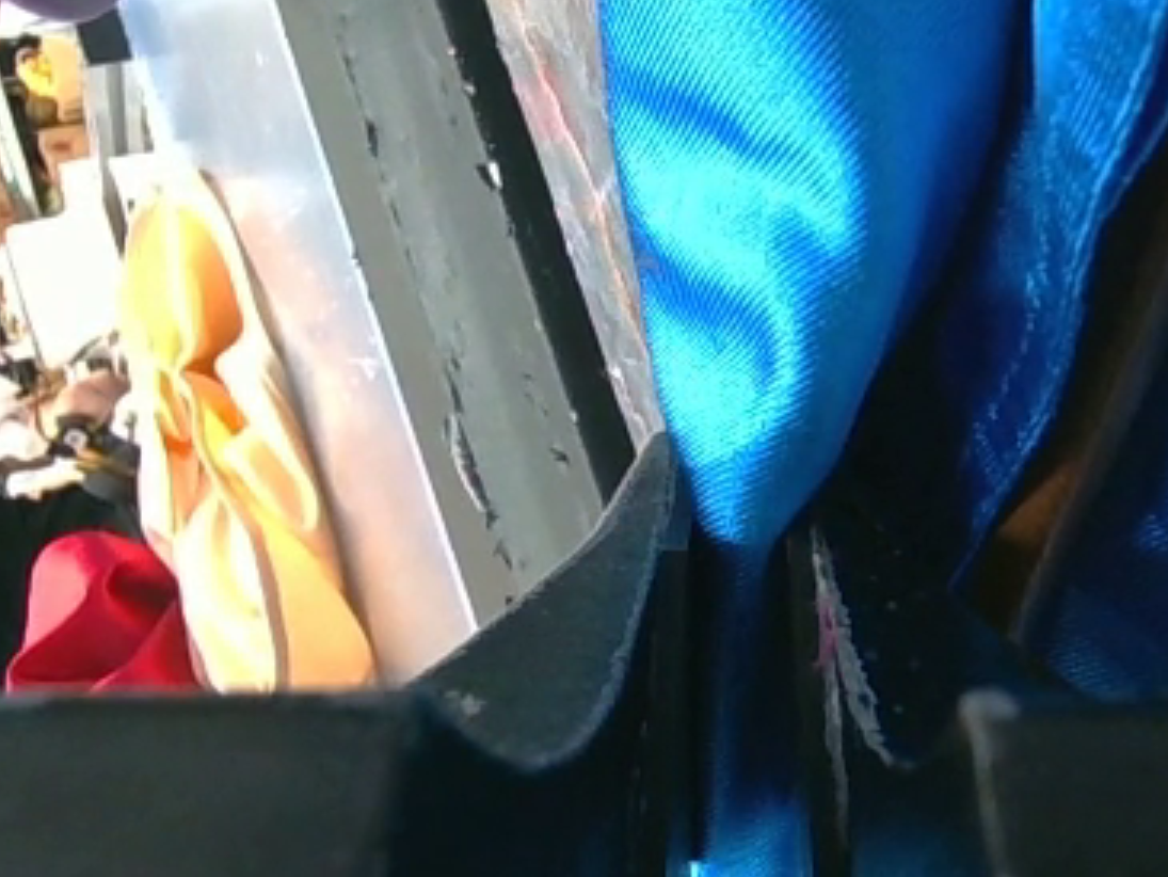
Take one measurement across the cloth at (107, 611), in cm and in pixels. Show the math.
True size ≈ 6.6 cm
Endpoints: (30, 611), (180, 611)
Apparent size = 180 − 30 = 150 px
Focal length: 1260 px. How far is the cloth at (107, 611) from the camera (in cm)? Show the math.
Distance = focal length × true size ÷ apparent size = 1260 × 6.6 ÷ 150 = 55.4 cm
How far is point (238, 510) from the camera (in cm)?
51.4
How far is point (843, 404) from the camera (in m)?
0.106
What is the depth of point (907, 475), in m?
0.121
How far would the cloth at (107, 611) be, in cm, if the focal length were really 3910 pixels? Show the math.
Distance = focal length × true size ÷ apparent size = 3910 × 6.6 ÷ 150 = 172.0 cm
